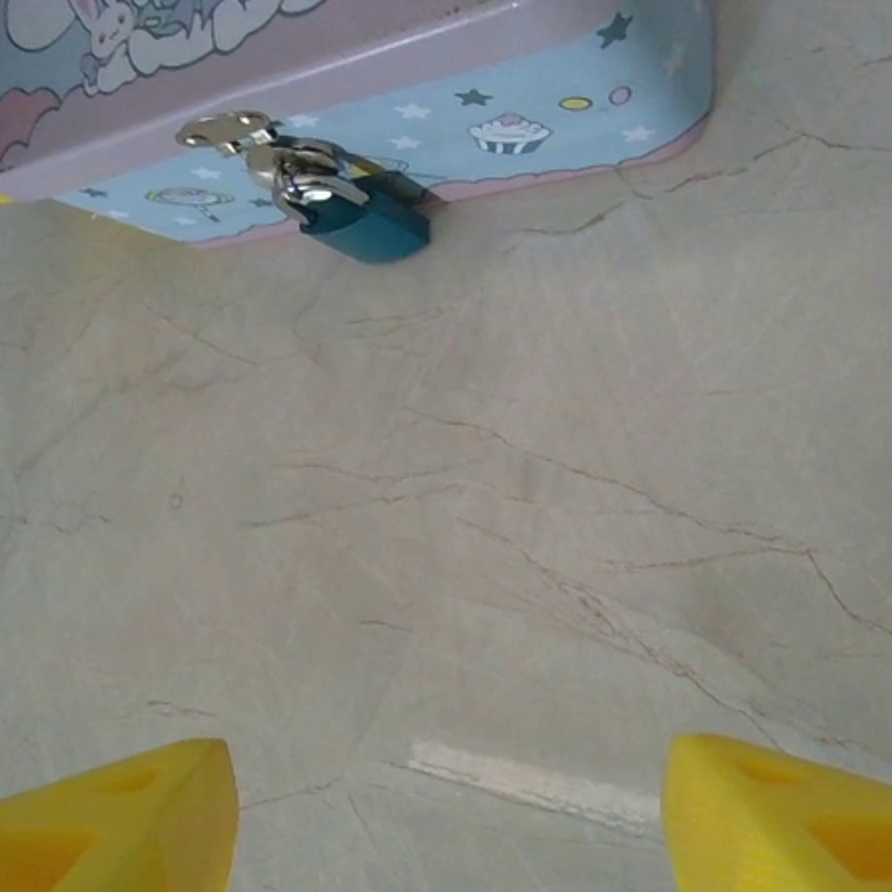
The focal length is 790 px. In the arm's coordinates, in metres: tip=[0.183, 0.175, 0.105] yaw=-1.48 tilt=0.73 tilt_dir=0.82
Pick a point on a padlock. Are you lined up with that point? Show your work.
Padlock: pixel (364, 216)
Spot straight below the gripper: (665, 657)
Gap right in the picture ≈ -0.061 m
Gap up in the picture ≈ 0.105 m
Picture right, in the arm's axes = (cos(yaw), sin(yaw)) = (cos(-1.48), sin(-1.48)) = (0.091, -0.996)
Picture up, in the arm's axes = (-sin(yaw), cos(yaw)) = (0.996, 0.091)
Move = gap right × picture right + gap up × picture up = -0.061 × (0.091, -0.996) + 0.105 × (0.996, 0.091) = (0.099, 0.070) m
Goal = tip + move = (0.183, 0.175) + (0.099, 0.070) = (0.282, 0.245) m
Length of the move = √(0.099² + 0.070²) = 0.121 m
Lined up (within 0.02 m)? 0.121 ≥ 0.02, so no
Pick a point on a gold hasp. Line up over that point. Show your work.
Gold hasp: pixel (228, 132)
Spot straight below the gripper: (665, 657)
Gap right in the picture ≈ -0.066 m
Gap up in the picture ≈ 0.110 m
Picture right, in the arm's axes = (cos(yaw), sin(yaw)) = (cos(-1.48), sin(-1.48)) = (0.091, -0.996)
Picture up, in the arm's axes = (-sin(yaw), cos(yaw)) = (0.996, 0.091)
Move = gap right × picture right + gap up × picture up = -0.066 × (0.091, -0.996) + 0.110 × (0.996, 0.091) = (0.104, 0.076) m
Goal = tip + move = (0.183, 0.175) + (0.104, 0.076) = (0.287, 0.251) m
Length of the move = √(0.104² + 0.076²) = 0.129 m
Lined up to begin with (within 0.02 m)? 0.129 ≥ 0.02, so no
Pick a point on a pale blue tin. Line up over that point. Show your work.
Pale blue tin: pixel (344, 60)
Spot straight below the gripper: (665, 657)
Gap right in the picture ≈ -0.029 m
Gap up in the picture ≈ 0.108 m
Picture right, in the arm's axes = (cos(yaw), sin(yaw)) = (cos(-1.48), sin(-1.48)) = (0.091, -0.996)
Picture up, in the arm's axes = (-sin(yaw), cos(yaw)) = (0.996, 0.091)
Move = gap right × picture right + gap up × picture up = -0.029 × (0.091, -0.996) + 0.108 × (0.996, 0.091) = (0.105, 0.039) m
Goal = tip + move = (0.183, 0.175) + (0.105, 0.039) = (0.288, 0.214) m
Length of the move = √(0.105² + 0.039²) = 0.112 m
Lined up to begin with (within 0.02 m)? 0.112 ≥ 0.02, so no
